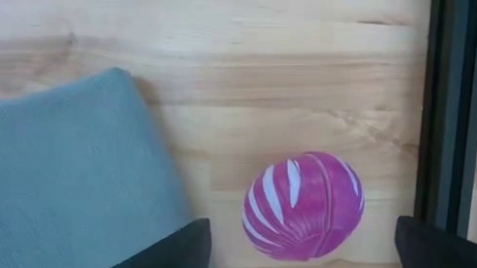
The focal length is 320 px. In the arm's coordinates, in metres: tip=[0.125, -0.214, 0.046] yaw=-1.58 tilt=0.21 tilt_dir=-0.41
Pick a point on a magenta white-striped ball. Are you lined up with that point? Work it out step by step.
Magenta white-striped ball: at (304, 206)
Spot straight below the gripper: (298, 215)
Offset right in the image ≈ 0.002 m
Offset up in the image ≈ 0.004 m
Image right, in the arm's axes = (cos(yaw), sin(yaw)) = (cos(-1.58), sin(-1.58)) = (-0.009, -1.000)
Image up, in the arm's axes = (-sin(yaw), cos(yaw)) = (1.000, -0.009)
Move = offset right × image right + offset up × image up = 0.002 × (-0.009, -1.000) + 0.004 × (1.000, -0.009) = (0.004, -0.002) m
Target = tip + move = (0.125, -0.214) + (0.004, -0.002) = (0.129, -0.216) m
Length of the move = √(0.004² + (-0.002)²) = 0.004 m
Lined up (within 0.02 m)? 0.004 < 0.02, so yes
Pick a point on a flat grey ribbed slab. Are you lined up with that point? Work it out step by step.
Flat grey ribbed slab: at (50, 192)
Spot straight below the gripper: (298, 215)
Offset right in the image ≈ -0.104 m
Offset up in the image ≈ 0.006 m
Image right, in the arm's axes = (cos(yaw), sin(yaw)) = (cos(-1.58), sin(-1.58)) = (-0.009, -1.000)
Image up, in the arm's axes = (-sin(yaw), cos(yaw)) = (1.000, -0.009)
Move = offset right × image right + offset up × image up = -0.104 × (-0.009, -1.000) + 0.006 × (1.000, -0.009) = (0.007, 0.104) m
Target = tip + move = (0.125, -0.214) + (0.007, 0.104) = (0.132, -0.110) m
Length of the move = √(0.007² + 0.104²) = 0.104 m
Lined up (within 0.02 m)? 0.104 ≥ 0.02, so no
